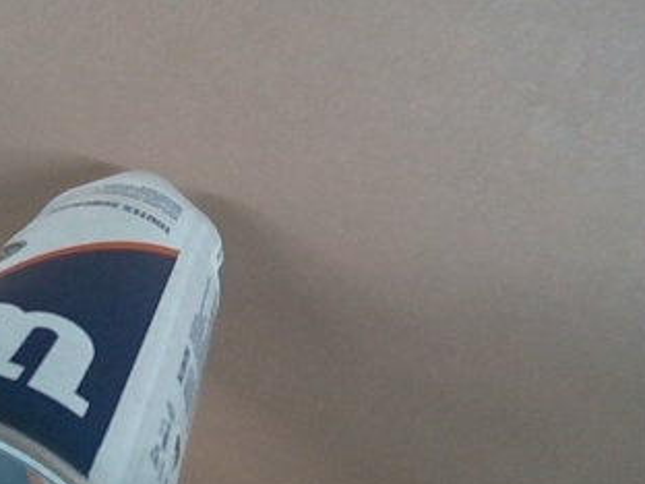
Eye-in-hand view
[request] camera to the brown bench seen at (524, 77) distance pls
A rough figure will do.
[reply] 360 mm
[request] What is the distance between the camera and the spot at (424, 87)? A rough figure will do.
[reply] 354 mm
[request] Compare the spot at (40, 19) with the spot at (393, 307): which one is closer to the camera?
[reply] the spot at (40, 19)
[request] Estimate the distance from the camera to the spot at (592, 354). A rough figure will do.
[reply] 393 mm
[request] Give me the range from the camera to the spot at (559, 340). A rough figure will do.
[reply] 389 mm
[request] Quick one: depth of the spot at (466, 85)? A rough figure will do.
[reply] 357 mm
